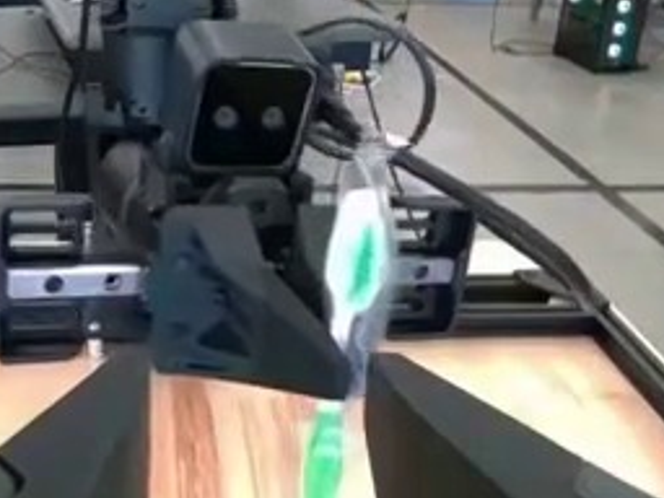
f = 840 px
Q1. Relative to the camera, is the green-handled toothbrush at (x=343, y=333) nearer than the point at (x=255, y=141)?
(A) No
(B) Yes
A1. (B) Yes

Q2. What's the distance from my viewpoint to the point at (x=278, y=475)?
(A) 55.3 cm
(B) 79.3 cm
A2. (A) 55.3 cm

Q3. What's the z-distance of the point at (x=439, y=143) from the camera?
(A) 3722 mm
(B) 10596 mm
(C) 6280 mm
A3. (A) 3722 mm

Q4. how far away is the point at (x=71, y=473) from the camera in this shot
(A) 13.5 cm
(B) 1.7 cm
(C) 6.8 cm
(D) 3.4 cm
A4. (C) 6.8 cm

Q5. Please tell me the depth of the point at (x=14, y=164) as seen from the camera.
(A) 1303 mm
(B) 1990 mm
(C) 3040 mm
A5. (C) 3040 mm

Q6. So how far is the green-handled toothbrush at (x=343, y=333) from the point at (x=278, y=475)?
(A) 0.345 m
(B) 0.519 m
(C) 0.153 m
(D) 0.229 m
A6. (A) 0.345 m

